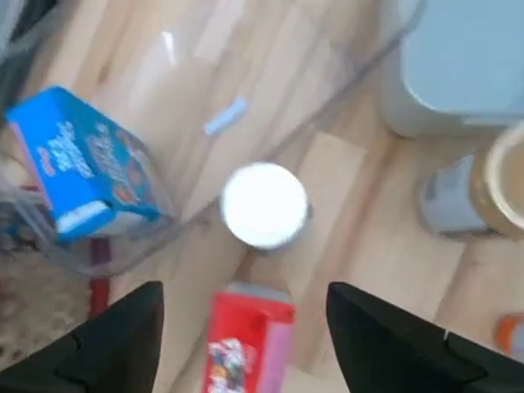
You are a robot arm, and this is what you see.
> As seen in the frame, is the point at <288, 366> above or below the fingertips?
below
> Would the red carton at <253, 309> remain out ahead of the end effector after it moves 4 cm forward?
yes
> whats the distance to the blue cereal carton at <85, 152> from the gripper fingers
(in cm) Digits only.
14.5
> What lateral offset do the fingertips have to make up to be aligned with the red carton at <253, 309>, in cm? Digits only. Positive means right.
+1.1
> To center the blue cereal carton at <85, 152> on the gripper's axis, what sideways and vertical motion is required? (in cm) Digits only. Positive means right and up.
(-7.7, +2.1)
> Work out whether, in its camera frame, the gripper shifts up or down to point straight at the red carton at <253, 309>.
down
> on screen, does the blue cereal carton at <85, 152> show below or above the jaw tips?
above
